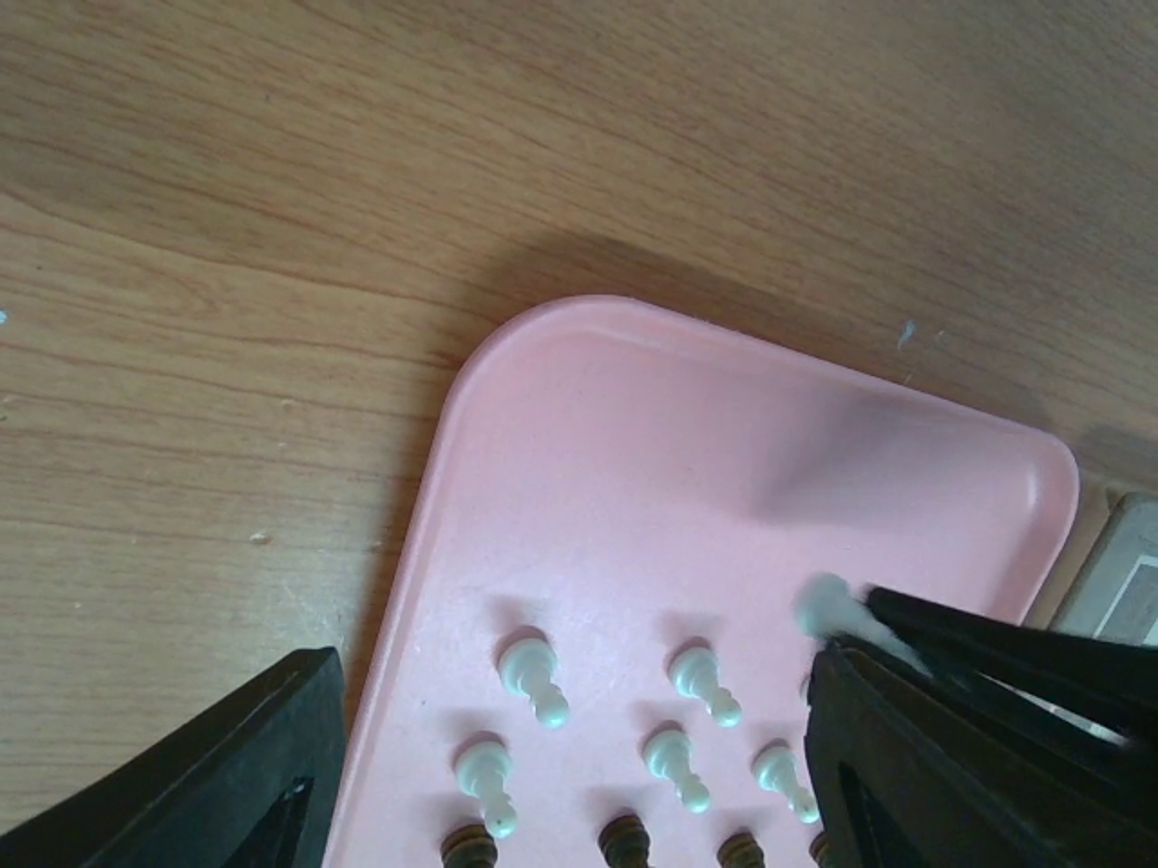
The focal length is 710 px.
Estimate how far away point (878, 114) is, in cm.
17.3
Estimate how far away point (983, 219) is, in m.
0.197
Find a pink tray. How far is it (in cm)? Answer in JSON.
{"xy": [645, 474], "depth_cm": 18.3}
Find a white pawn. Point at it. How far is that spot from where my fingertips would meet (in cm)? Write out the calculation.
Where the fingertips would meet: at (577, 692), depth ≈ 9.5 cm
White pawn: at (693, 669), depth ≈ 20.6 cm
Forward = object depth - fingertip depth = 20.6 - 9.5 = 11.1 cm
Right of the fingertips ≈ 3.5 cm
Down from the fingertips ≈ 3.3 cm
Total distance = √(forward² + right² + down²) = √(11.1² + 3.5² + 3.3²) = 12.1 cm
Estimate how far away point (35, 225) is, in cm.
12.1
